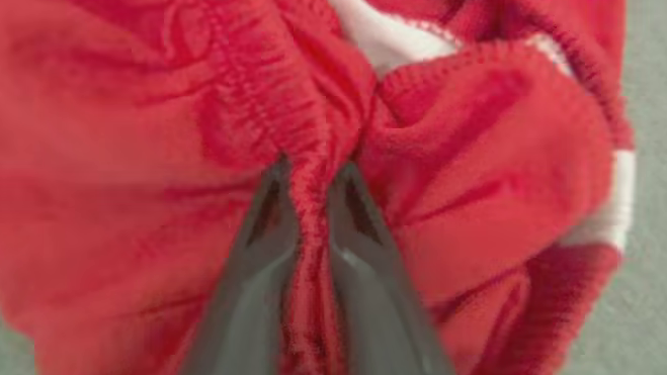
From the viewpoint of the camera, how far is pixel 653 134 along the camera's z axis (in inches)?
6.40

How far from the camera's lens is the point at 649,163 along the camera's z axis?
16.0 centimetres

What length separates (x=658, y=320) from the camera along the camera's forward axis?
0.153 meters

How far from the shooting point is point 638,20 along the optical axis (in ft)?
0.555

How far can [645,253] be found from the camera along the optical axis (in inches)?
6.08

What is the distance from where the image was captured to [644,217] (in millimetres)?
156

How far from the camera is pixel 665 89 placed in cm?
16.9
